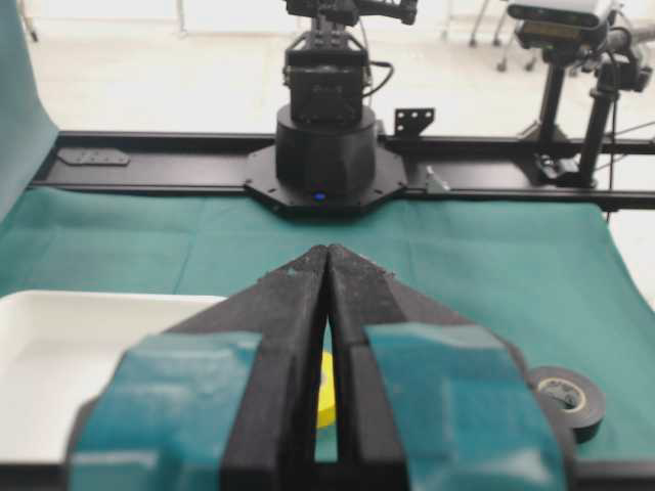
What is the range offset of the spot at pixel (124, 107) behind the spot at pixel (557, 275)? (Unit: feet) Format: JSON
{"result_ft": 9.8}

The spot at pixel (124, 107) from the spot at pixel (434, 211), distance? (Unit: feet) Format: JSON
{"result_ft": 10.5}

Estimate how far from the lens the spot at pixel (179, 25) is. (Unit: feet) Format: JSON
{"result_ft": 16.1}

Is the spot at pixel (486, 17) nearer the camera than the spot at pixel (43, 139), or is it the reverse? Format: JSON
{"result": "spot at pixel (43, 139)"}

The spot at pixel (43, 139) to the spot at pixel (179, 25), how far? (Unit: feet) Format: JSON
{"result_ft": 14.2}

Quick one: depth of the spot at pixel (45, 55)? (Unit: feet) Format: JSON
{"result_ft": 15.1}

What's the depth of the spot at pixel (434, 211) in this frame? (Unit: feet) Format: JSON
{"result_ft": 2.6}

